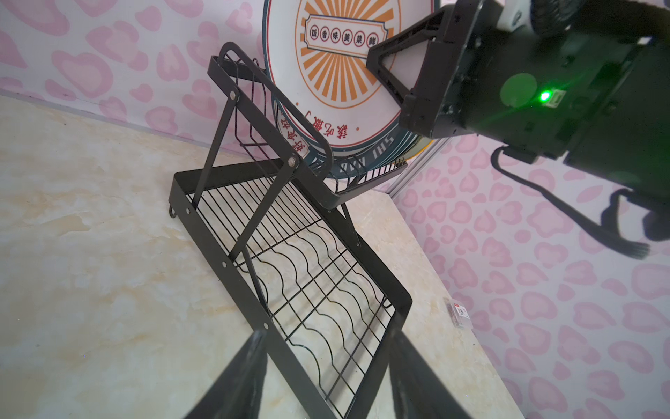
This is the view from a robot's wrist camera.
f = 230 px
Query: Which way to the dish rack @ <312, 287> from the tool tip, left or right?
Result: left
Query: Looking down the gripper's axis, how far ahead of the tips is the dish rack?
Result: 263 mm
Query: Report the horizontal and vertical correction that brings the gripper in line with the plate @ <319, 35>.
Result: 3 mm to the left, then 130 mm up
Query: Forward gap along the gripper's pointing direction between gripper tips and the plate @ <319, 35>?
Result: 232 mm
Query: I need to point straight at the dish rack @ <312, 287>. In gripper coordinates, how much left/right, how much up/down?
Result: 20 mm to the left, then 223 mm down
